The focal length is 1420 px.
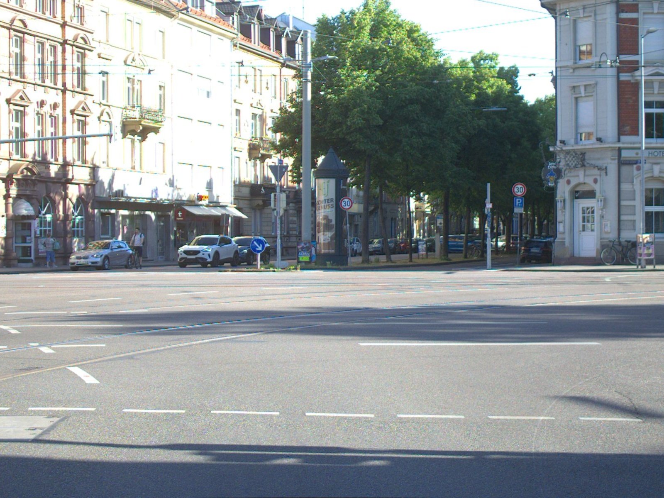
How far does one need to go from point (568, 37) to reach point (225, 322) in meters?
42.4

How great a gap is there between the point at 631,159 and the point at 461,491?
2015 inches

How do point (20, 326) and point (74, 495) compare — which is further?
point (20, 326)

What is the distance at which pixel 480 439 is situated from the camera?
9943 millimetres

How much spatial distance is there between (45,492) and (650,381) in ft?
24.1

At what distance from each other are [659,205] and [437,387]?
155 feet

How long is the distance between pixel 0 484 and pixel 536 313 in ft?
50.8

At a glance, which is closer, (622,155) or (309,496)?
(309,496)

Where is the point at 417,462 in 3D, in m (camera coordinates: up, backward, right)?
(-1.33, -8.93, 0.53)

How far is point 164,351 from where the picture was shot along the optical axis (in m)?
15.7

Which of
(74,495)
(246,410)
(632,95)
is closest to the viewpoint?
(74,495)

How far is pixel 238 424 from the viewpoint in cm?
1024

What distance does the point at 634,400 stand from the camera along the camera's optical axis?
12.3 metres

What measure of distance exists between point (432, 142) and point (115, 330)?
50688 millimetres

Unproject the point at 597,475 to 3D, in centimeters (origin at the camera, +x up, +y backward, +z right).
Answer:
(-137, -870, 162)

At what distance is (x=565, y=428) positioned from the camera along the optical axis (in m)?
10.4

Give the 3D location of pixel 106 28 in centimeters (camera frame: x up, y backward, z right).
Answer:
(1177, -7624, -1210)

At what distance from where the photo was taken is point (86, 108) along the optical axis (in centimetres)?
7385

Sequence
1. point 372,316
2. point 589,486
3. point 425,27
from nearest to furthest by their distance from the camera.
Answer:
point 589,486
point 372,316
point 425,27

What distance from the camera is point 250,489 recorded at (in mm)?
7970

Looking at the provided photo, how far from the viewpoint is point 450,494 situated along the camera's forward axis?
7.97 meters

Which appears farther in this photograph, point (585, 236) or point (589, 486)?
point (585, 236)

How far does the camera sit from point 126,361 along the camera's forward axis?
1466cm
